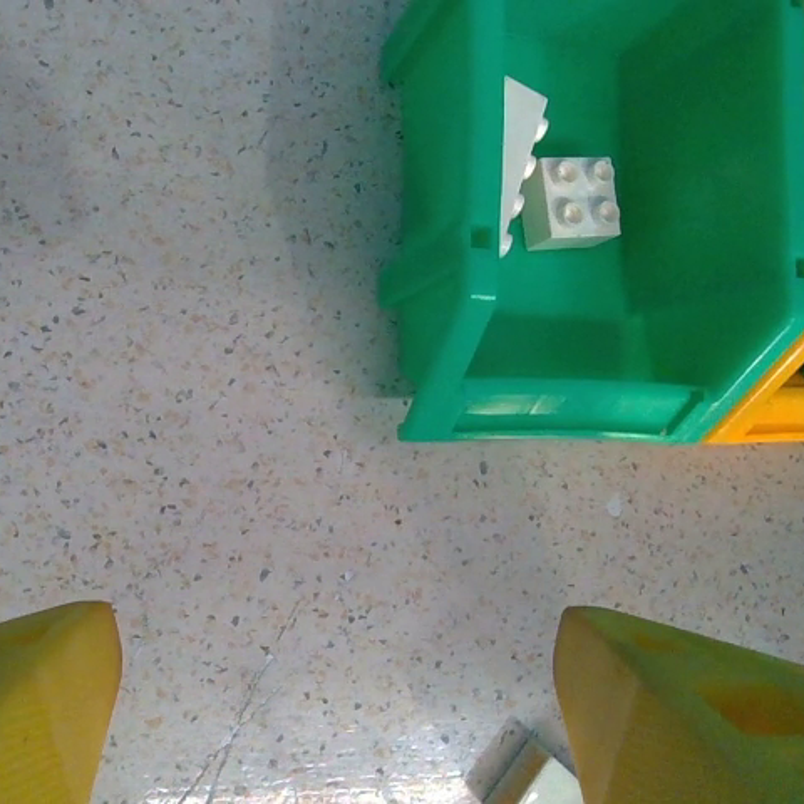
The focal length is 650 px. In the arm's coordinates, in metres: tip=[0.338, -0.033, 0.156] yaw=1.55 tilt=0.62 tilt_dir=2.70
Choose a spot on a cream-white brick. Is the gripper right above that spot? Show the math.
Cream-white brick: at (573, 201)
Spot straight below the gripper: (222, 531)
Gap right in the image ~ 0.127 m
Gap up in the image ~ 0.125 m
Image right, in the arm's axes = (cos(yaw), sin(yaw)) = (cos(1.55), sin(1.55)) = (0.021, 1.000)
Image up, in the arm's axes = (-sin(yaw), cos(yaw)) = (-1.000, 0.021)
Move = gap right * image right + gap up * image up = 0.127 * (0.021, 1.000) + 0.125 * (-1.000, 0.021) = (-0.122, 0.130) m
Target = tip + move = (0.338, -0.033) + (-0.122, 0.130) = (0.216, 0.097) m
Distance to move = sqrt((-0.122)**2 + 0.130**2) = 0.178 m
Lined up (within 0.02 m)? 0.178 >= 0.02, so no
